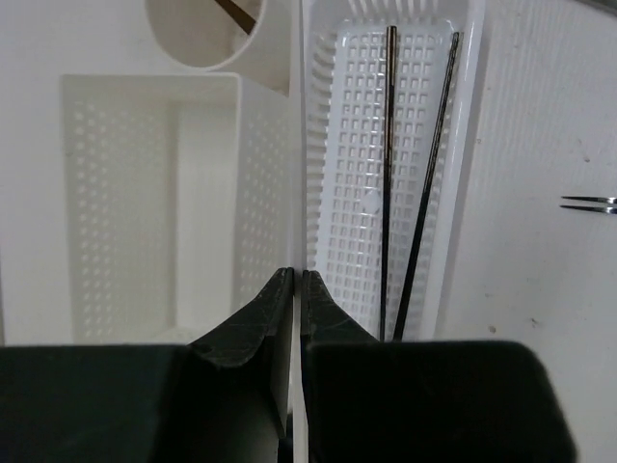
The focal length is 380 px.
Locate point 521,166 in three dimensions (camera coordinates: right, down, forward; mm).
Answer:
(134, -45, 239)

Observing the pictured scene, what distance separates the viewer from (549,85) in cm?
22.7

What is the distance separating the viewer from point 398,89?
0.251 m

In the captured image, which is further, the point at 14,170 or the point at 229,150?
the point at 14,170

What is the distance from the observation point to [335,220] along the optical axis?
28.1cm

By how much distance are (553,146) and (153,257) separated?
300 millimetres

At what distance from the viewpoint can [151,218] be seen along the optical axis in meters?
0.301

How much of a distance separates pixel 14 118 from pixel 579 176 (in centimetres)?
47.9

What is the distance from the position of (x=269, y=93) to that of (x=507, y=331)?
221 millimetres

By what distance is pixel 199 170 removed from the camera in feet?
1.009

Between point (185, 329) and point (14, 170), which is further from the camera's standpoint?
point (14, 170)

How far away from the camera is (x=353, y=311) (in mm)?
287

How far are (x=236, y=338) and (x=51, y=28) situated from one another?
38.9 cm

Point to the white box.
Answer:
(145, 193)

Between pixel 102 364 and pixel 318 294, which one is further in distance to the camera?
pixel 318 294

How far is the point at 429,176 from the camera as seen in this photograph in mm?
252

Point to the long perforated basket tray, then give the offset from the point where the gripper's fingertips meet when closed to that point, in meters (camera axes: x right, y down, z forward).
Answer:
[337,116], offset (0.025, -0.101, 0.117)

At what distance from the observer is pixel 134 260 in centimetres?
28.9

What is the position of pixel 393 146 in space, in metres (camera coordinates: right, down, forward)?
(0.056, -0.062, 0.258)

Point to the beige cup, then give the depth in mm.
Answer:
[193, 39], 241 mm
